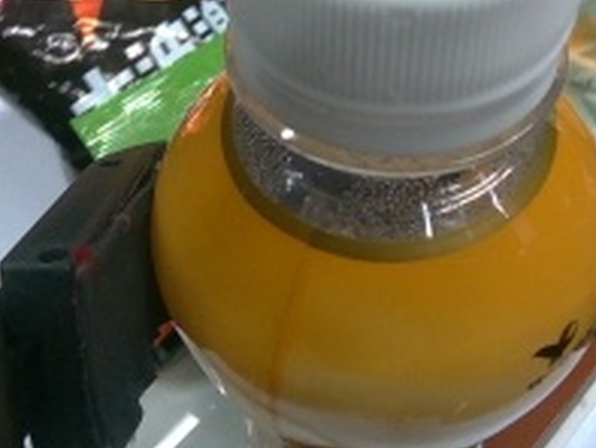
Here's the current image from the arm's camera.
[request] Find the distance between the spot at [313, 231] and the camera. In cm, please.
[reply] 7.1 centimeters.
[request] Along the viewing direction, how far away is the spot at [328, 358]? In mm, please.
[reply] 73 millimeters.
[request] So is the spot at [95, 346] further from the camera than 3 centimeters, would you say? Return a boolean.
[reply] True
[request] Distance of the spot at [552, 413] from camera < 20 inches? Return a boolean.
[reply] True
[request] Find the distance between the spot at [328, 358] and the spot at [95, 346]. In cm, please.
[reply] 2.6 centimeters.
